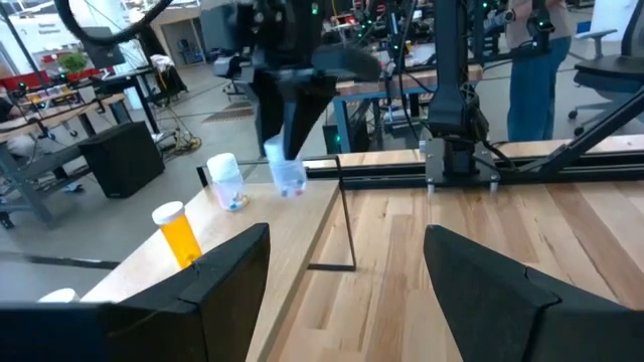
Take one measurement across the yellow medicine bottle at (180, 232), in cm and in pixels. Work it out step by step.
Actual span ≈ 2.1 cm
Endpoints: (167, 240), (190, 228)
Apparent span = √((190 - 167)² + (240 - 228)²) = 26 px
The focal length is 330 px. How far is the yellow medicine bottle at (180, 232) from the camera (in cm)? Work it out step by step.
Depth = focal length × actual span / apparent span = 330 × 2.1 / 26 = 26.7 cm
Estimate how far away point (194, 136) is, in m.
4.297
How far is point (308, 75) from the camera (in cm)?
27.3
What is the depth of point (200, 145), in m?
4.008
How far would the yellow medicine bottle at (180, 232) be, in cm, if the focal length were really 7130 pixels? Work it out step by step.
Depth = focal length × actual span / apparent span = 7130 × 2.1 / 26 = 575.9 cm
